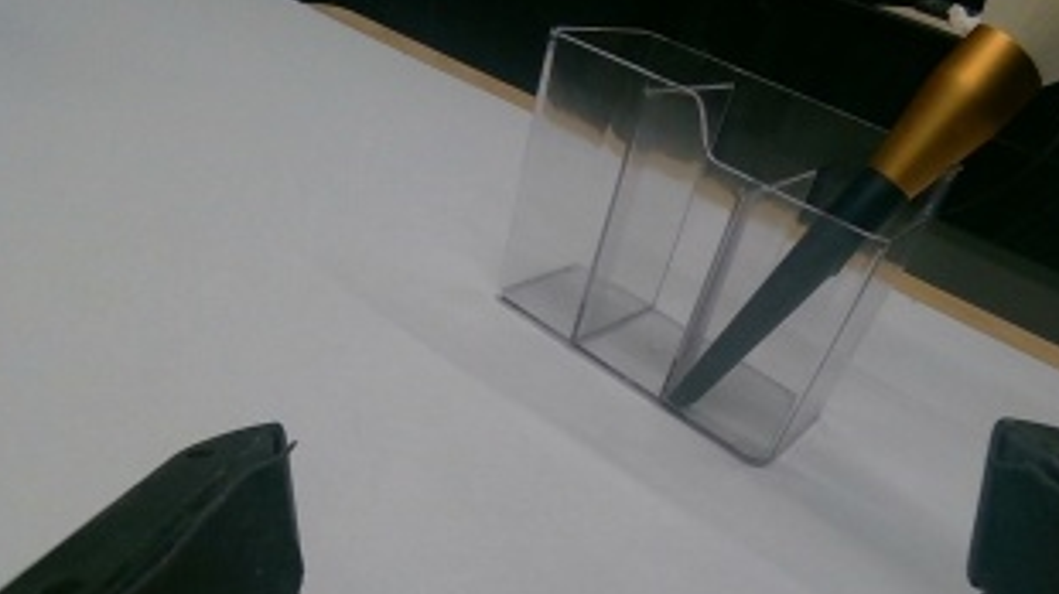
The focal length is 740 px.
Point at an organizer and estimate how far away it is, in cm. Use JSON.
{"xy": [684, 168], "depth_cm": 22.7}
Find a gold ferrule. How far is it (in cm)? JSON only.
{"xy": [985, 83], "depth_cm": 20.8}
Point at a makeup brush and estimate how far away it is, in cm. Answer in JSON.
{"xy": [1047, 35], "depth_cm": 20.0}
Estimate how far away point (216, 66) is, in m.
0.428
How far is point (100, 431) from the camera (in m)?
0.194
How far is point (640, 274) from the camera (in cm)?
25.4
